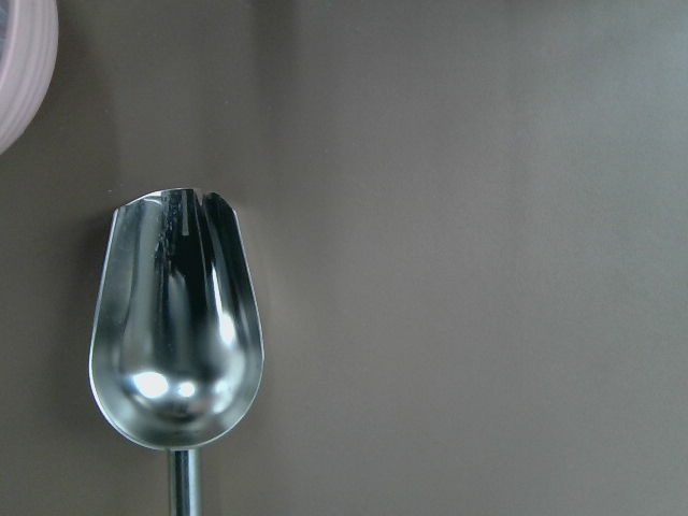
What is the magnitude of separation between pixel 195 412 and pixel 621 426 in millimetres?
276

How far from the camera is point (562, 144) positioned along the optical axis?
304 millimetres

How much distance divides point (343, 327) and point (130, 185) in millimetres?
157

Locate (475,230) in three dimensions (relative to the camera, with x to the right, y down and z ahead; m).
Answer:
(0.081, -0.016, 0.310)

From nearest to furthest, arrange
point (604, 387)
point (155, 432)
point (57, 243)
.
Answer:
point (155, 432)
point (57, 243)
point (604, 387)

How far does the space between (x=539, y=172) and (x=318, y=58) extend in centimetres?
15.0

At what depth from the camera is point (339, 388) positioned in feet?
1.058

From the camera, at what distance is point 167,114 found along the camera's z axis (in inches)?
11.65

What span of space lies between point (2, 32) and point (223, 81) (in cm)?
10.8

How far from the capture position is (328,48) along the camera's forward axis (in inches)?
11.54

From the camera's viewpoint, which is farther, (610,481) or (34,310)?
(610,481)

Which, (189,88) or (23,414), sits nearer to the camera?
(189,88)

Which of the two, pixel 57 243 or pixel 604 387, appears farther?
pixel 604 387

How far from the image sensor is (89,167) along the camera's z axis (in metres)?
0.299

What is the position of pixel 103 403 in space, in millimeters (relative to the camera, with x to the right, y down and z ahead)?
(-134, 82, 275)

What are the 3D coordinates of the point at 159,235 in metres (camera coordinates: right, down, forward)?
(-0.107, -0.012, 0.285)

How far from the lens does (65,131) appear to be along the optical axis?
0.296 m

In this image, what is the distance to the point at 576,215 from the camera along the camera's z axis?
0.310 metres

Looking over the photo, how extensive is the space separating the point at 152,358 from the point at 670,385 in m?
0.330

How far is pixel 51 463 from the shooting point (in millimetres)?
324

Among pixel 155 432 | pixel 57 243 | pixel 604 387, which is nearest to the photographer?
pixel 155 432

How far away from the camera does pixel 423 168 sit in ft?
0.998

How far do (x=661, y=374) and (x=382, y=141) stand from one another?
239 mm
